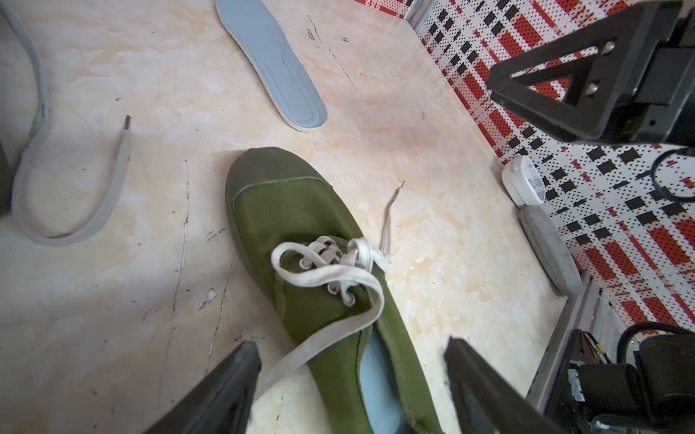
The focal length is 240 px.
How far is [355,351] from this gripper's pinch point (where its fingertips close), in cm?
5.9

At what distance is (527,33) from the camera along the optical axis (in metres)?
0.52

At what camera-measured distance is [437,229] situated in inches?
13.25

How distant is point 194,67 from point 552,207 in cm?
70.2

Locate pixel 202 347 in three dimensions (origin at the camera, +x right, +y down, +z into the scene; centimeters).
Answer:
(-9.9, 8.2, 16.2)

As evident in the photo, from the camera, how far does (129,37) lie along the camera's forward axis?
0.23m

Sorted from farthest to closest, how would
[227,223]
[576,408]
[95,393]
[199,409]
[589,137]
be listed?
[576,408] → [227,223] → [589,137] → [95,393] → [199,409]

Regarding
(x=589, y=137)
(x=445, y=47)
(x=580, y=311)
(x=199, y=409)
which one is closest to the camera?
(x=199, y=409)

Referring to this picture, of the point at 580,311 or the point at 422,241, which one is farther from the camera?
the point at 580,311

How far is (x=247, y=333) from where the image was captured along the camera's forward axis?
17.7 cm

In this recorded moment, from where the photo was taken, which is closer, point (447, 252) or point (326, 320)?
point (326, 320)

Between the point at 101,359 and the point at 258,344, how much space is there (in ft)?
0.28

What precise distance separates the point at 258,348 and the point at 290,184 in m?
0.12

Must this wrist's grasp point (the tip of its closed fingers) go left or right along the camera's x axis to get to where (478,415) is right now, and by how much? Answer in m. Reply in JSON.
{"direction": "right", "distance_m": 0.038}

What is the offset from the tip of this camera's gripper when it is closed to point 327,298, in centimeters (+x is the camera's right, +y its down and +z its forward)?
(-1.5, -0.1, 5.6)

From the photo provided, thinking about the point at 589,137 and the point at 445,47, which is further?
the point at 445,47

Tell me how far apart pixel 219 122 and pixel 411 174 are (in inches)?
9.97

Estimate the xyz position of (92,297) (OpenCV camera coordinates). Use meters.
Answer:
(-0.155, 0.047, 0.146)

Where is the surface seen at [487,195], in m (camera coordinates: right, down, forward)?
(0.252, -0.033, 0.452)

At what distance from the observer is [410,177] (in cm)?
35.7

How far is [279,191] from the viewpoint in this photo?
0.637 ft

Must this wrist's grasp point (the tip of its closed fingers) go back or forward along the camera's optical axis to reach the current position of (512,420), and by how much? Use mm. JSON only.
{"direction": "back", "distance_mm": 38}

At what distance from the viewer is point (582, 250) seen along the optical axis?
53.3 centimetres

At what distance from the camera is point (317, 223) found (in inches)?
8.01

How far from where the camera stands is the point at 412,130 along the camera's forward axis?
418 mm

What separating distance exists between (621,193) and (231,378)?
0.69 m

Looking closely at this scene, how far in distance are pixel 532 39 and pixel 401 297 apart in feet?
1.97
